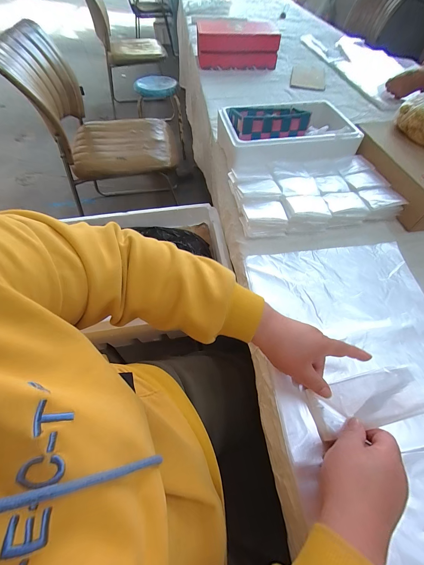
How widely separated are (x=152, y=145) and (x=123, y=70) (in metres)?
1.08

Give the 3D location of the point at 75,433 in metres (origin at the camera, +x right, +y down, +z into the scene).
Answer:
(-0.091, 0.101, 0.164)

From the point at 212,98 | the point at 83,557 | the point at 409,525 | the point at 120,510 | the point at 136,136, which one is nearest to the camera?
the point at 83,557

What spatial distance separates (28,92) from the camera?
75.1cm

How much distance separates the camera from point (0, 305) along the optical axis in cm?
16.6

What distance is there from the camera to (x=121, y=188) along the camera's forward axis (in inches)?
56.13

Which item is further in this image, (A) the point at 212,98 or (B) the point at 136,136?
(B) the point at 136,136

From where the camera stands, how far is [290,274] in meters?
0.46

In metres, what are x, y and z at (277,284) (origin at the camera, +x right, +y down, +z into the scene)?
(0.117, 0.004, 0.443)

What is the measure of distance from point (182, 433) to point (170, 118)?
202.2 centimetres

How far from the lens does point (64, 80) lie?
0.99 meters

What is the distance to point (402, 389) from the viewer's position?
298 mm

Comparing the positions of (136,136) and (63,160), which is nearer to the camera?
(63,160)

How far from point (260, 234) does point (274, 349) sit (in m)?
0.27

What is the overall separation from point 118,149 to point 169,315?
99.1 cm

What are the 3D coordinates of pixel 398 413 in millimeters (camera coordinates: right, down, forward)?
(216, 151, 286)

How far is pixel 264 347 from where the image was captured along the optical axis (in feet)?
1.00

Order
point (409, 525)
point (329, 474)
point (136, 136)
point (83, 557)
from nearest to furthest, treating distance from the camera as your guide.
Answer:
point (83, 557)
point (329, 474)
point (409, 525)
point (136, 136)

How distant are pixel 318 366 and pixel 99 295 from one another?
0.30 meters

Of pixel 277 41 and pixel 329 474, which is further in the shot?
pixel 277 41

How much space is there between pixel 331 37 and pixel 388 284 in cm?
146.1

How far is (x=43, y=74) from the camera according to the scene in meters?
0.91

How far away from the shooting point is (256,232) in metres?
0.50
